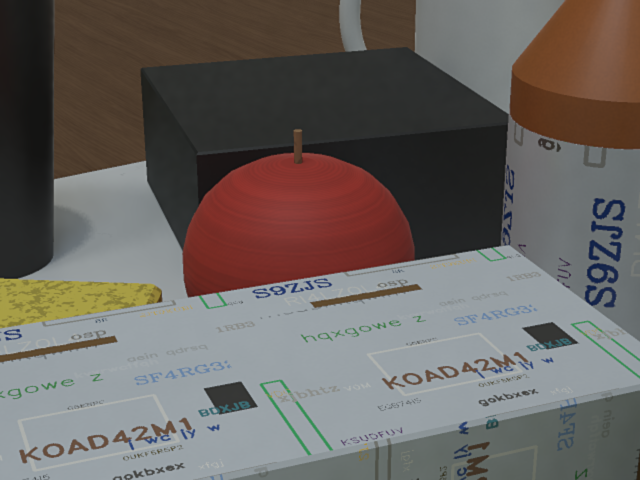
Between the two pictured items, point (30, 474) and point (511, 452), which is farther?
point (511, 452)

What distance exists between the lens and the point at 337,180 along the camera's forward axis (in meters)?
0.36

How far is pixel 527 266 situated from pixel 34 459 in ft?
0.41

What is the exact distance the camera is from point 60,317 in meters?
0.35

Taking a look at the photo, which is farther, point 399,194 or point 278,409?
point 399,194

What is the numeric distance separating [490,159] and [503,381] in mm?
236

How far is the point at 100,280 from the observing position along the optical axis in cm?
45.3

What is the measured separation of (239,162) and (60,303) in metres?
0.10

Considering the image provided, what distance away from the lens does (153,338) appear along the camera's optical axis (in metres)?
0.25

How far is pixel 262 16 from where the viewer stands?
456.5 cm

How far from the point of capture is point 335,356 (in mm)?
240

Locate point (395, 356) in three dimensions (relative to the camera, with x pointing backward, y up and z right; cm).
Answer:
(-24.0, -2.3, 1.5)

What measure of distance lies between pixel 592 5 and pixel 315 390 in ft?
0.55

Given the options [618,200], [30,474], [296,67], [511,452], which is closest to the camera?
[30,474]

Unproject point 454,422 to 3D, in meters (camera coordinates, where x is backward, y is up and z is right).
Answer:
(-0.217, -0.032, 0.024)

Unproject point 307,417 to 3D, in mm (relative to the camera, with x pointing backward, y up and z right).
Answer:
(-219, -32, -2)

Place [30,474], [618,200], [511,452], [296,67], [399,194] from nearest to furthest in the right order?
[30,474] < [511,452] < [618,200] < [399,194] < [296,67]

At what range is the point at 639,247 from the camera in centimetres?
35.0

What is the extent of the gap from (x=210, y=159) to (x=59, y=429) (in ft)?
0.72

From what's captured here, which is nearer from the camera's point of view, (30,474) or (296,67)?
(30,474)

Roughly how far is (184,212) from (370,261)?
0.413ft

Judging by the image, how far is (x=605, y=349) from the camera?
9.54 inches

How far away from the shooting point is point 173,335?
0.25 meters
